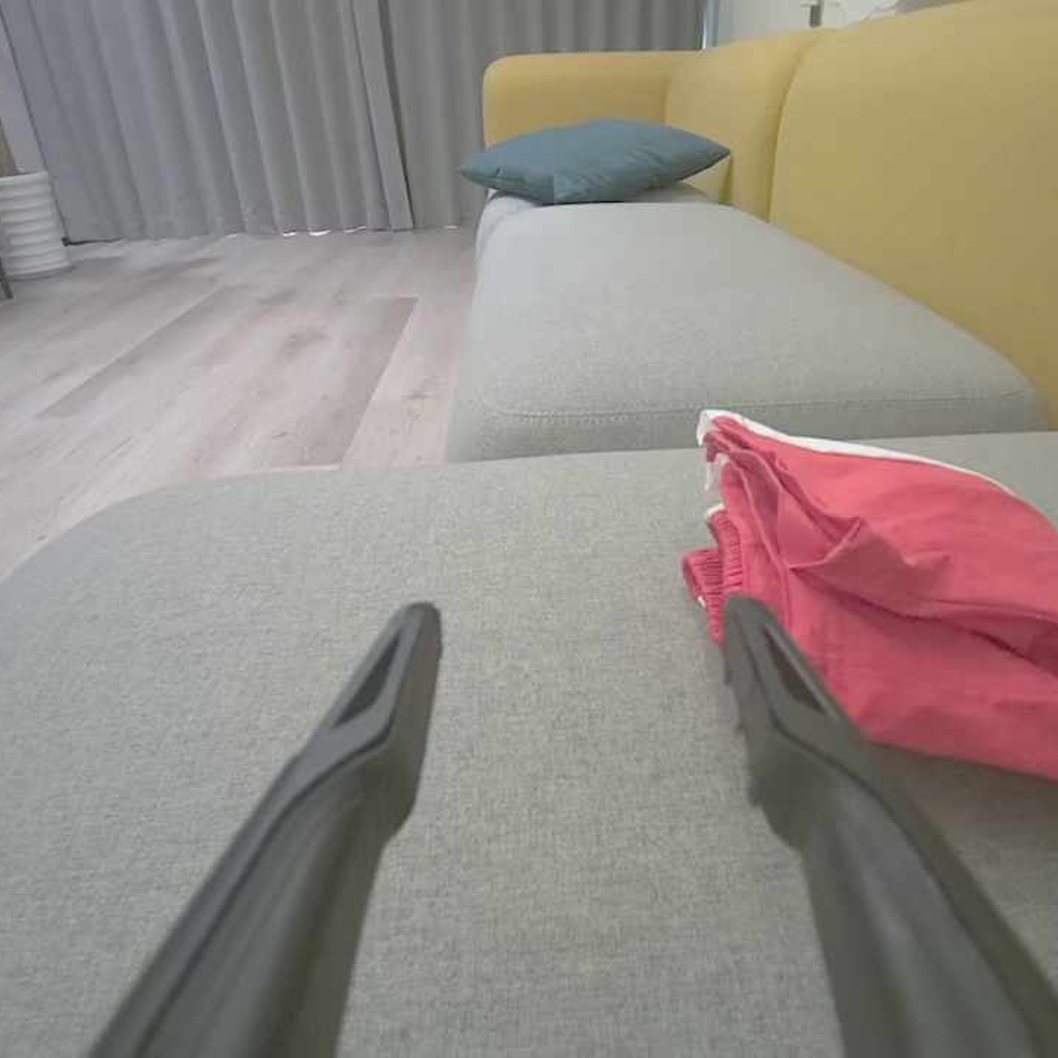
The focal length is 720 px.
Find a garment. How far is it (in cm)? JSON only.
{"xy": [979, 644], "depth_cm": 20.6}
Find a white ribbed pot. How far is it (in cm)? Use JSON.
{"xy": [25, 193], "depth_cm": 262.3}
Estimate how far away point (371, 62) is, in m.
3.11
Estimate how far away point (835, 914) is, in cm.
6.9
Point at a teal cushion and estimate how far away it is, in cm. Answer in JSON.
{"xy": [600, 159], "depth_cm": 155.6}
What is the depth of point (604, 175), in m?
1.53
